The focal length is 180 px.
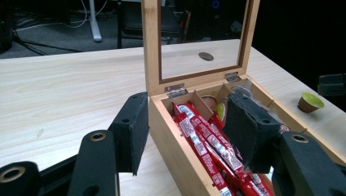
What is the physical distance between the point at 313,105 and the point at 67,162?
522 millimetres

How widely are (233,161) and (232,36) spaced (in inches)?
8.88

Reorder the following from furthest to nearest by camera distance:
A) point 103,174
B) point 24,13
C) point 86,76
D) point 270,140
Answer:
point 24,13 → point 86,76 → point 270,140 → point 103,174

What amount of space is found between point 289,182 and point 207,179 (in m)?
0.146

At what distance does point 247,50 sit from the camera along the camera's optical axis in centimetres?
35.8

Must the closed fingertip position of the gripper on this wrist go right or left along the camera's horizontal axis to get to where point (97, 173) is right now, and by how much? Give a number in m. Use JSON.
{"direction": "left", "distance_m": 0.032}

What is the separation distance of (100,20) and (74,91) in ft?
6.224

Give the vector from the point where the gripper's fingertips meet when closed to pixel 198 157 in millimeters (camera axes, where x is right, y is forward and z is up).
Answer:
(23, 110, -68)

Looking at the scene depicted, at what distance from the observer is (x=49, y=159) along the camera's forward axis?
9.84 inches

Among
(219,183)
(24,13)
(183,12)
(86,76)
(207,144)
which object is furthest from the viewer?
(24,13)

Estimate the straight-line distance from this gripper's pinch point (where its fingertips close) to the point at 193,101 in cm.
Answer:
19.4

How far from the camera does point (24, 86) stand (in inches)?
12.94

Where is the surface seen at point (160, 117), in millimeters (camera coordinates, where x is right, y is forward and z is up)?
(-19, 259, -29)

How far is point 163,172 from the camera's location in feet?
0.883

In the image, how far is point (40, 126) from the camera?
0.280 m

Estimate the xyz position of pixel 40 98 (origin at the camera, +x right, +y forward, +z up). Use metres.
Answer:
(-0.241, 0.319, -0.001)

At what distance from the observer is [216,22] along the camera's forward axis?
29.8 cm

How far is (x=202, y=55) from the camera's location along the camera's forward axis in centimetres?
31.1

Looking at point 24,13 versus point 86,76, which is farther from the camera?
point 24,13

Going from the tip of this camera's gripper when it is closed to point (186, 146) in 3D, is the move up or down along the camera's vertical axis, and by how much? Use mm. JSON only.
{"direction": "down", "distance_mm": 54}

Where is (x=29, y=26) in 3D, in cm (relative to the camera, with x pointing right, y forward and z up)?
(-128.2, 157.3, 64.0)

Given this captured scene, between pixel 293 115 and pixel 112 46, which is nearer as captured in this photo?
pixel 293 115

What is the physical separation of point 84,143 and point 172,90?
23.3 centimetres

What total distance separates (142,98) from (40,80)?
1.159 feet

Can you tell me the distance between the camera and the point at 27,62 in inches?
14.82

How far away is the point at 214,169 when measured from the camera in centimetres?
21.4
